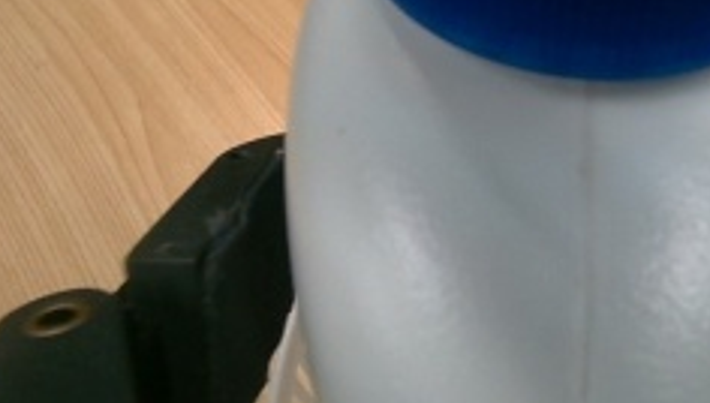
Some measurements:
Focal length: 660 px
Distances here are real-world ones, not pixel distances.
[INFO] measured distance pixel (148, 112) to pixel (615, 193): 29.6 cm.
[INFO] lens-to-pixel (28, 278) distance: 28.8 cm.
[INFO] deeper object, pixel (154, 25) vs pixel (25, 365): Pixel (154, 25).
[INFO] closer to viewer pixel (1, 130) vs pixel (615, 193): Pixel (615, 193).
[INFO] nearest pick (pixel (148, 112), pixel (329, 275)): Pixel (329, 275).
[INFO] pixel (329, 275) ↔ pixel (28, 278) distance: 25.7 cm.
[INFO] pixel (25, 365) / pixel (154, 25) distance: 32.0 cm.
